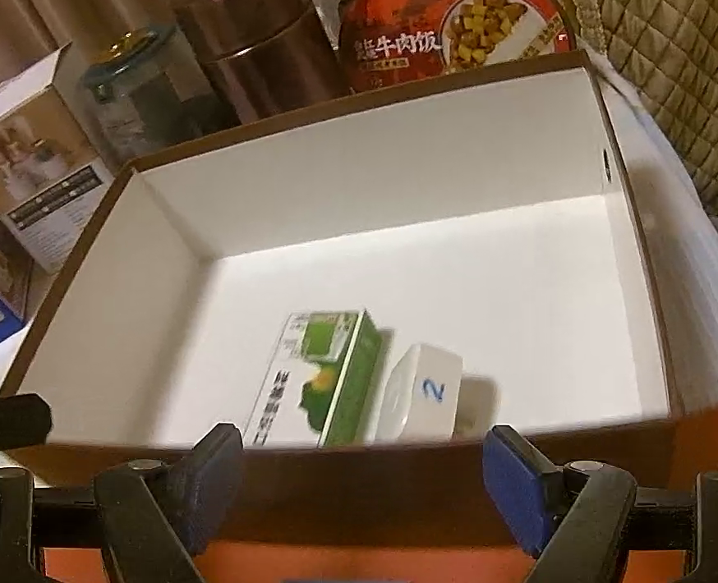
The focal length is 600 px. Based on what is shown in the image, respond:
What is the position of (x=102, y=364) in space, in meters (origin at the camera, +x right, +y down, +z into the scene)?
(-0.176, 0.050, 0.395)

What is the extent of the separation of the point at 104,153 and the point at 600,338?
0.468m

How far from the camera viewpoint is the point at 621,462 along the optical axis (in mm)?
195

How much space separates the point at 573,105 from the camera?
35.5 centimetres

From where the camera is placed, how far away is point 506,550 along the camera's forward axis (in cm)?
28.0

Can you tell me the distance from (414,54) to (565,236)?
8.63 inches

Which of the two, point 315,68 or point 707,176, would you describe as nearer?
point 315,68

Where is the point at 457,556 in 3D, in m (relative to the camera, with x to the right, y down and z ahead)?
(0.049, 0.134, 0.287)

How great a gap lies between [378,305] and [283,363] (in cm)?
8.3

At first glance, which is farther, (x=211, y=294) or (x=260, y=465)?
(x=211, y=294)

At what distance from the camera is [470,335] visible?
1.229 feet

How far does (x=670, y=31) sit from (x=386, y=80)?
286 millimetres

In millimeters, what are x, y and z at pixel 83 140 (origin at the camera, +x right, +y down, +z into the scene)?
(-258, -141, 524)

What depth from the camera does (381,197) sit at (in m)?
0.440

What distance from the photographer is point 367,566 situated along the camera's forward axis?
0.301m

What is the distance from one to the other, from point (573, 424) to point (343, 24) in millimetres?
396

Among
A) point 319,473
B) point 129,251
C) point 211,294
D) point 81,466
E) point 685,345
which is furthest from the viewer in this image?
point 211,294

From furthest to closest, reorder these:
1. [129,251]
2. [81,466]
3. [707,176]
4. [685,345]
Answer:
1. [707,176]
2. [129,251]
3. [685,345]
4. [81,466]

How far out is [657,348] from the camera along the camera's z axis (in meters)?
0.202

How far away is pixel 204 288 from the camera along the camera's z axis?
19.65 inches

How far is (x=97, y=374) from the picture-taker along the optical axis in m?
0.390

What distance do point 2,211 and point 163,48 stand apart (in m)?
0.235

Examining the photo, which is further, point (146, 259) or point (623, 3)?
point (623, 3)
